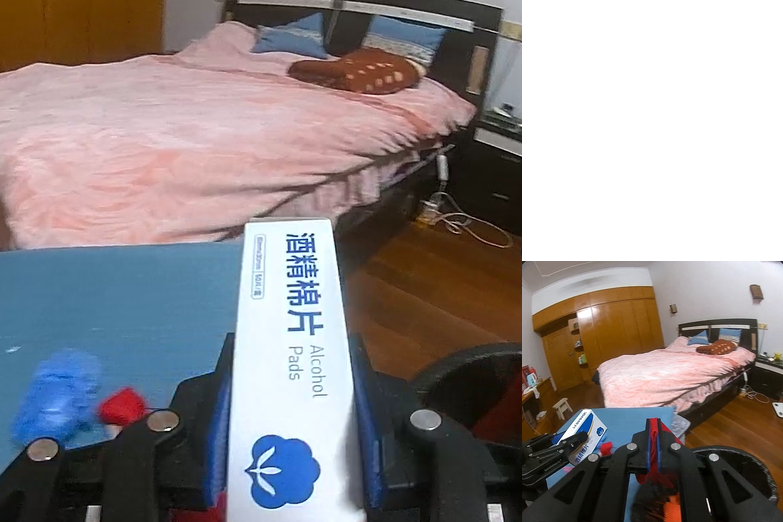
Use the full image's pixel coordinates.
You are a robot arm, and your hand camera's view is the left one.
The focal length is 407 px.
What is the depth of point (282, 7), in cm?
232.8
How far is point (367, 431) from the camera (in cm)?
7.8
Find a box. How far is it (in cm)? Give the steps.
Pixel: (289, 371)
Endpoints: (230, 381), (353, 381)
Span in pixels = 353 - 230 = 123 px
Actual span ≈ 3.0 cm
Distance = focal length * actual span / span in pixels = 407 * 3.0 / 123 = 9.9 cm
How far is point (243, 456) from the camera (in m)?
0.081
